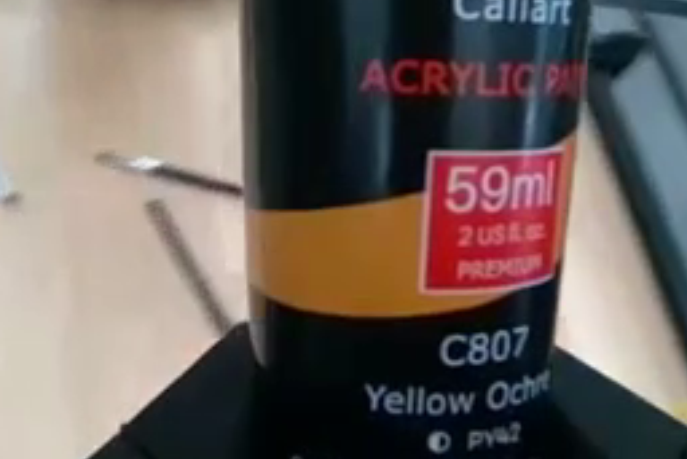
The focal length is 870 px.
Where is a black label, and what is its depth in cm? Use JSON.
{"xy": [411, 20], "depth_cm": 7.1}
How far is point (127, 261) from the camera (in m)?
0.509
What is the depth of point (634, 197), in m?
0.681
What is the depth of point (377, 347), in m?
0.077
